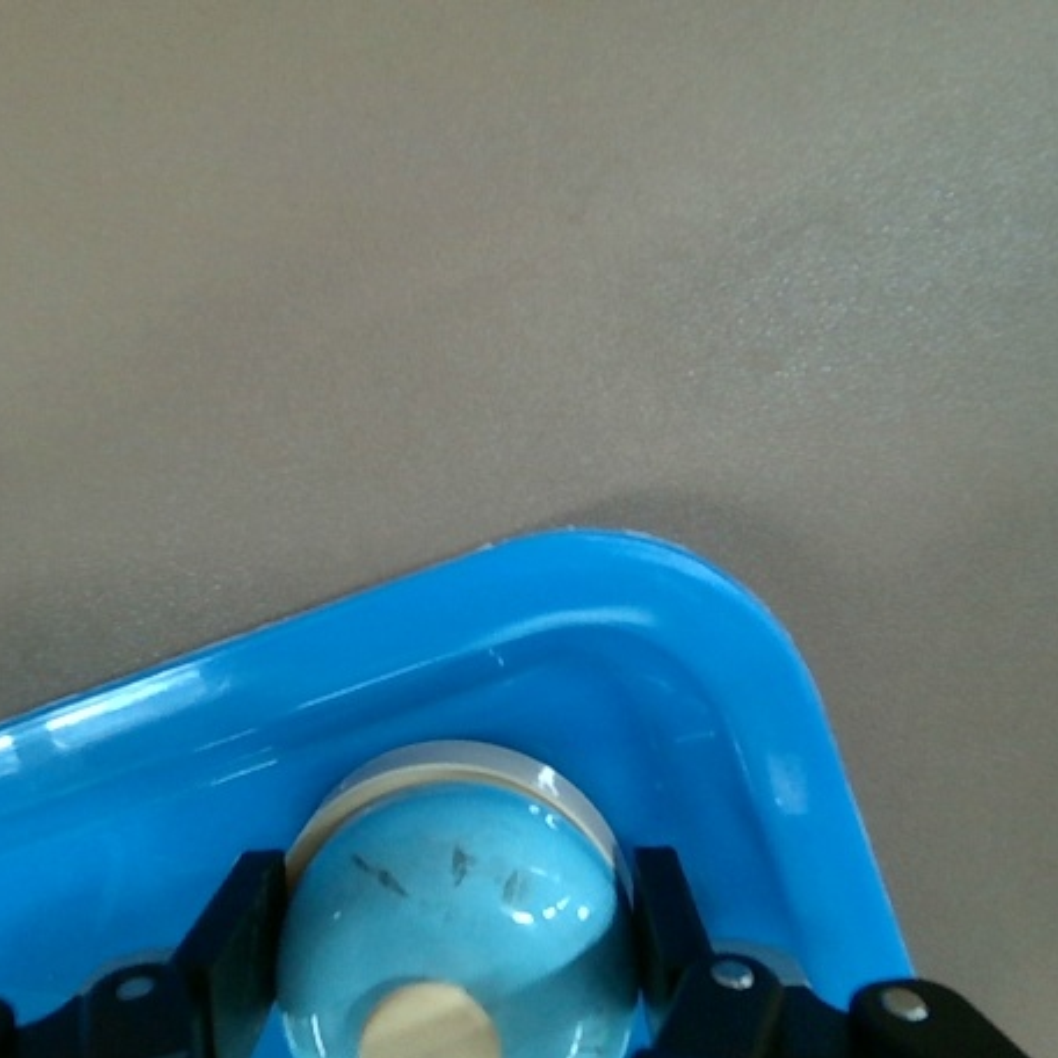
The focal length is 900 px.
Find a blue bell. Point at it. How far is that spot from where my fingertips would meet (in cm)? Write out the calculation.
Where the fingertips would meet: pixel (456, 887), depth ≈ 16.4 cm
Blue bell: pixel (453, 929), depth ≈ 12.8 cm
Forward = object depth − fingertip depth = 12.8 − 16.4 = -3.6 cm
Right of the fingertips ≈ 0.2 cm
Down from the fingertips ≈ -0.7 cm
Total distance = √(forward² + right² + down²) = √((-3.6)² + 0.2² + (-0.7)²) = 3.7 cm
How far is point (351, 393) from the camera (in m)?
0.163
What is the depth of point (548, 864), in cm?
13.5
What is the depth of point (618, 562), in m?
0.131
